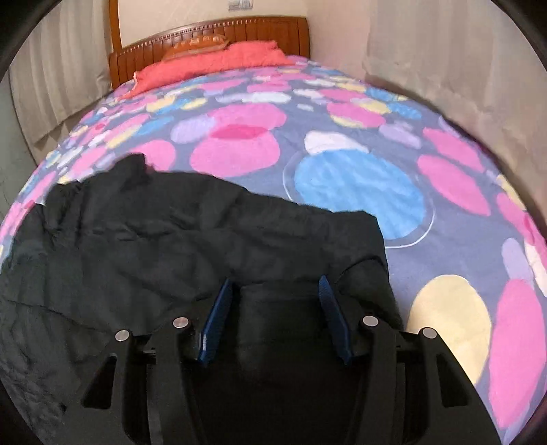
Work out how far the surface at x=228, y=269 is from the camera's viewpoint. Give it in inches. 4.9 inches or so.
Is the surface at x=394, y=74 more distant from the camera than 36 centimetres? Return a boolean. true
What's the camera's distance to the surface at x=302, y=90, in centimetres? About 45.5 centimetres.
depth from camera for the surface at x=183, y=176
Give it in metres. Depth: 0.185 metres.
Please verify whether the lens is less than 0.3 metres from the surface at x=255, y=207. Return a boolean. true
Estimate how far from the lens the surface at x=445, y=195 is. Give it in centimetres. The camera is 19.5 centimetres from the surface at x=445, y=195.
